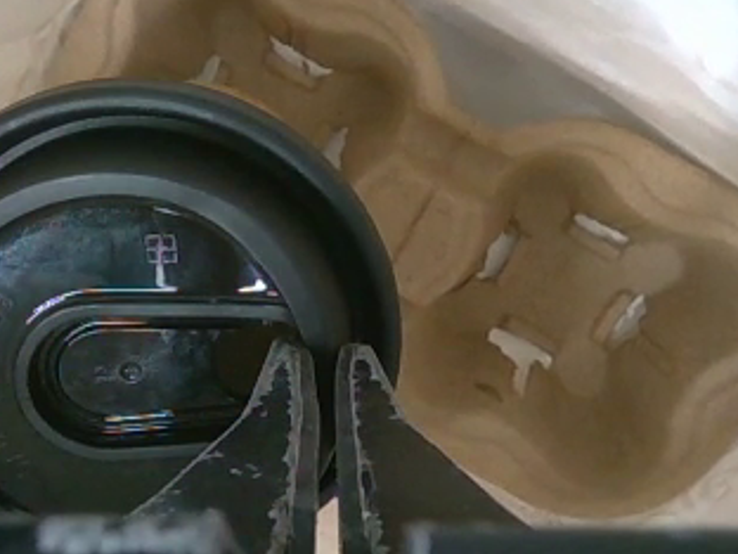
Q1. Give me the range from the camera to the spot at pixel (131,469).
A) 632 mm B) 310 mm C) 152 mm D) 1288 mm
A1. C)

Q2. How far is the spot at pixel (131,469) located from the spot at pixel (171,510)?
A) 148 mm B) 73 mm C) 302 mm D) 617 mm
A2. B)

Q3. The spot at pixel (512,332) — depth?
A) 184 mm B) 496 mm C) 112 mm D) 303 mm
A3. D)

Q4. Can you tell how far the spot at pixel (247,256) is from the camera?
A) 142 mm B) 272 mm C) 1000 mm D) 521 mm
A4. A)

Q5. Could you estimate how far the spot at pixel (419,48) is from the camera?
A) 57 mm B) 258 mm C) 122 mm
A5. B)

